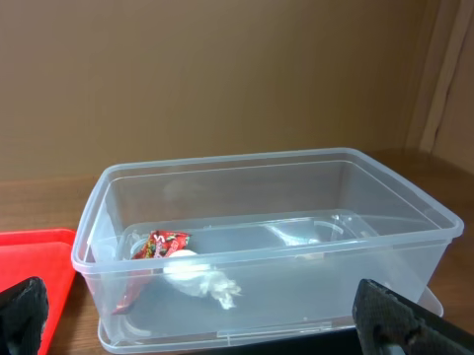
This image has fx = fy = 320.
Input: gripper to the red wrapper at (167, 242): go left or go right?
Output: Confirmed: left.
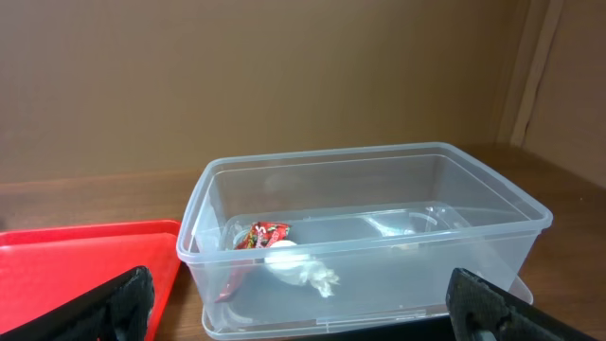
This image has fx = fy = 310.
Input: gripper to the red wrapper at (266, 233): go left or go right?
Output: Confirmed: left.
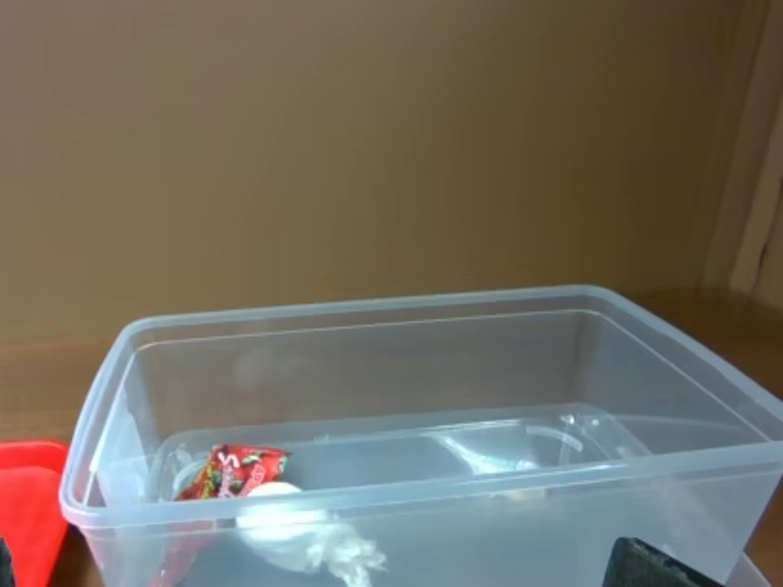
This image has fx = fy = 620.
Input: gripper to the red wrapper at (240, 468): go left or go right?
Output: Confirmed: left.
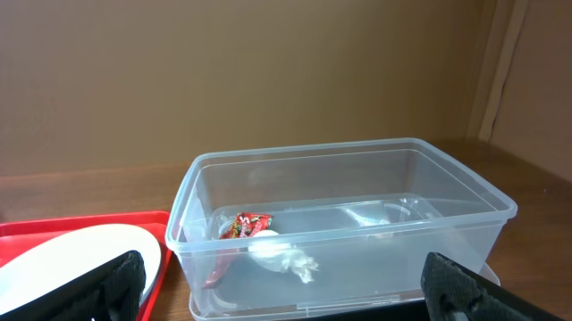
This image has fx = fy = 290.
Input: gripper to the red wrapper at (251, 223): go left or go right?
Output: Confirmed: left.
